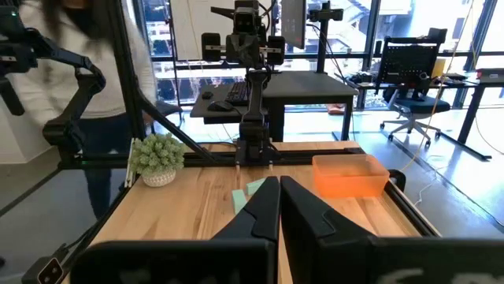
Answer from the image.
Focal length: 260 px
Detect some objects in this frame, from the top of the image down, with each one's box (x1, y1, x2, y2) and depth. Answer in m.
- computer monitor: [281, 0, 307, 49], 1.167 m
- black office chair: [376, 28, 450, 147], 2.185 m
- black desk: [191, 71, 358, 142], 1.282 m
- black computer mouse: [207, 101, 234, 112], 1.208 m
- potted green plant: [130, 133, 185, 187], 0.691 m
- orange plastic bin: [313, 154, 389, 198], 0.780 m

